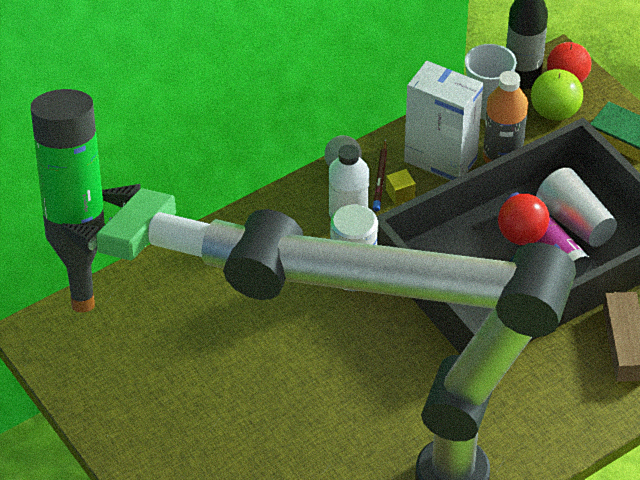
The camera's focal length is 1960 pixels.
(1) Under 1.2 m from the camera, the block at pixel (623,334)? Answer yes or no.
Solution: no
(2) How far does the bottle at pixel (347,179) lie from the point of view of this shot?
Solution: The depth of the bottle at pixel (347,179) is 2.84 m.
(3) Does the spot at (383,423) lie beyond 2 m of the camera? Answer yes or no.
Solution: yes
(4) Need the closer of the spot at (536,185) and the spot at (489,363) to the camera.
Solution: In the comparison between the spot at (536,185) and the spot at (489,363), the closer to the camera is the spot at (489,363).
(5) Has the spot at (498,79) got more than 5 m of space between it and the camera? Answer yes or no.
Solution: no
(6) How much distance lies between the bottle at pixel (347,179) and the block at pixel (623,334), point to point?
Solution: The 3D distance between the bottle at pixel (347,179) and the block at pixel (623,334) comes to 0.46 m.
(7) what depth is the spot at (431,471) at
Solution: The camera is separated from the spot at (431,471) by 2.58 m.
